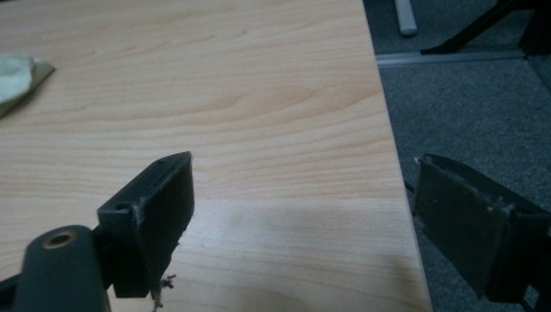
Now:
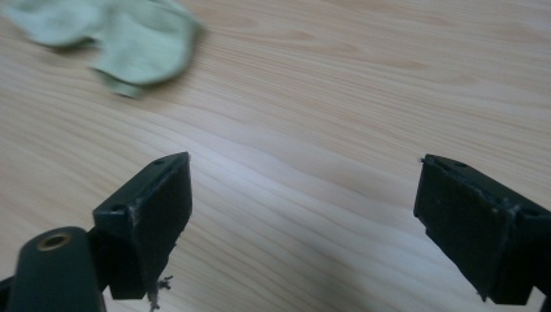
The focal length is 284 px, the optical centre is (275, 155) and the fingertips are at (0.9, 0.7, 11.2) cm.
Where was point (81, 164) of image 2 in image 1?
out of view
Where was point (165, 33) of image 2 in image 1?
[12, 74]
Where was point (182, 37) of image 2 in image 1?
[25, 71]
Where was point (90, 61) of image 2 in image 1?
out of view
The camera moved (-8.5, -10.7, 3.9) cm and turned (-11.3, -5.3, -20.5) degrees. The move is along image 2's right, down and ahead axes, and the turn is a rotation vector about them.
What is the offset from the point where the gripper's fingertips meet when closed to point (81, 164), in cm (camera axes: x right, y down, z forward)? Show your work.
In image 1: out of view, so can't triangulate
Depth by eye ≈ 16.8 cm
Right of the camera = (x − centre x) × depth ÷ focal length = (81 − 275) × 16.8 ÷ 284 = -11.5 cm
Down from the camera = (y − centre y) × depth ÷ focal length = (164 − 155) × 16.8 ÷ 284 = 0.5 cm
Offset = (right, down, depth) − fingertips = (-11.5, 0.5, 16.8) − (0.9, 0.7, 11.2) = (-12.4, -0.2, 5.6) cm
Would closing now pinch that exact spot? no
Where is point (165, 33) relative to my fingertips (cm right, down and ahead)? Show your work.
In image 1: (12, 74)
Lens distortion: small
Corrected for the turn = (12, 74) rotated by (11.3, 5.3, 20.5) degrees = (87, -70)
Disparity in y = -70 − 33 = -103 px
Pixels from centre = -70 − 155 = -225 px
Depth = (focal length × move down − pixels from centre × move ahead) ÷ disparity = (284 × (-10.7) − (-225) × 3.9) ÷ (-103) = (-3038.8 − (-877.5)) ÷ (-103) = -2161.3 ÷ (-103) = 21.0 cm
Right of the camera ≈ -8.2 cm
Down from the camera ≈ -9.2 cm
Offset = (right, down, depth) − fingertips = (-8.2, -9.2, 21.0) − (0.9, 0.7, 11.2) = (-9.1, -9.9, 9.8) cm
Would closing now pinch that exact spot? no
